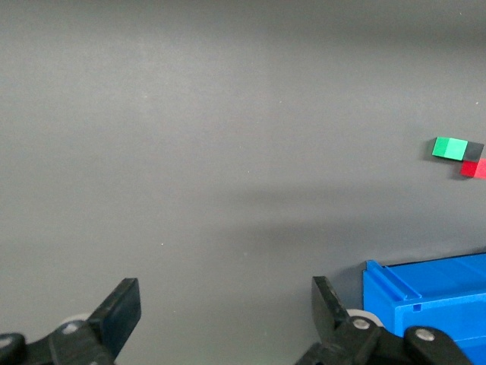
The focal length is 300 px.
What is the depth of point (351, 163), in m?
0.56
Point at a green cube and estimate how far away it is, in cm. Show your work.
Location: (451, 148)
Opposite edges: (448, 158), (451, 138)
Apparent size = √((451 − 448)² + (158 − 138)²) = 20 px
Real size ≈ 3.8 cm
Depth = focal length × real size ÷ apparent size = 300 × 3.8 ÷ 20 = 57.0 cm
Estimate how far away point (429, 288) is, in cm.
50.4
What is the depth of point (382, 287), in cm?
52.7
